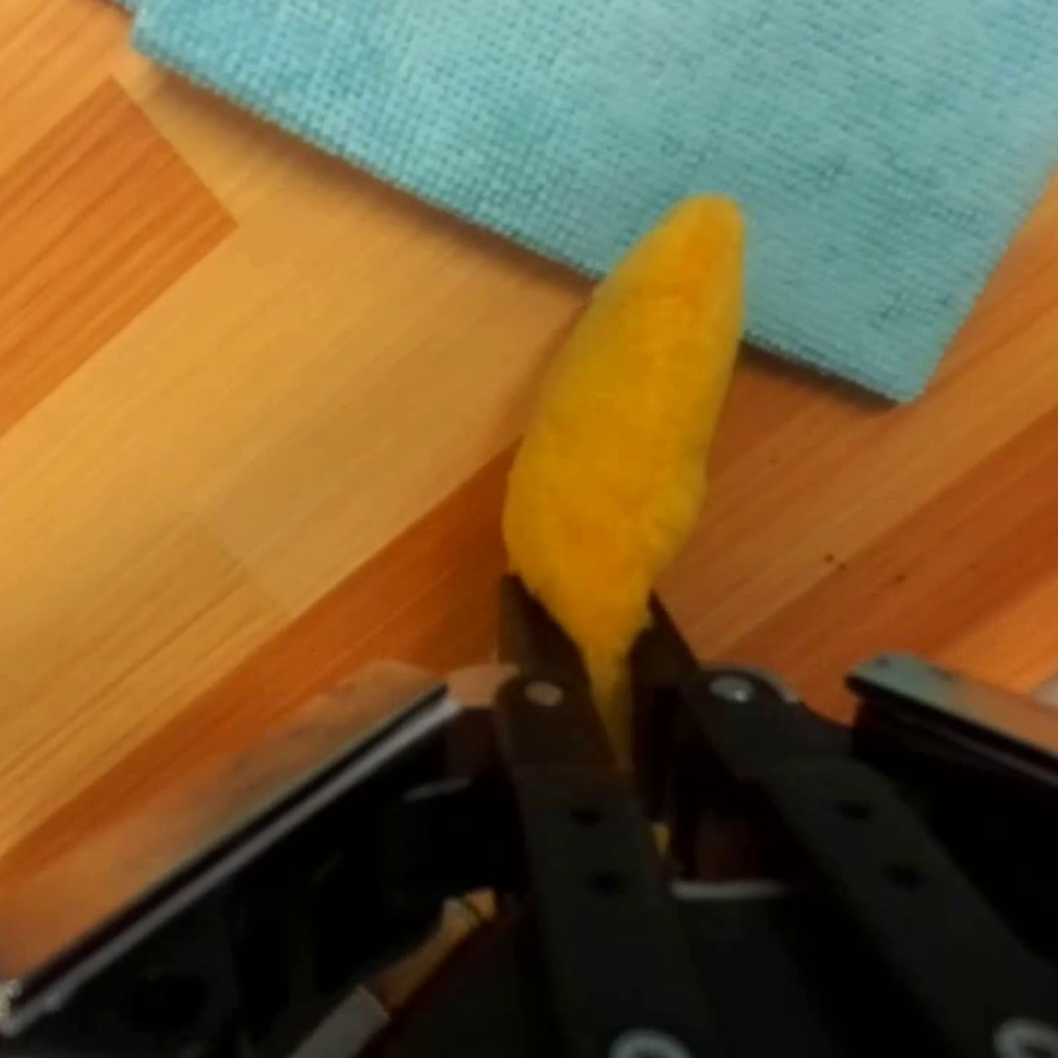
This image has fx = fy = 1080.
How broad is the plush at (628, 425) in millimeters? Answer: 29
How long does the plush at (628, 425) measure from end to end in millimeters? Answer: 65
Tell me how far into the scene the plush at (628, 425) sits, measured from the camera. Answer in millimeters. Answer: 149
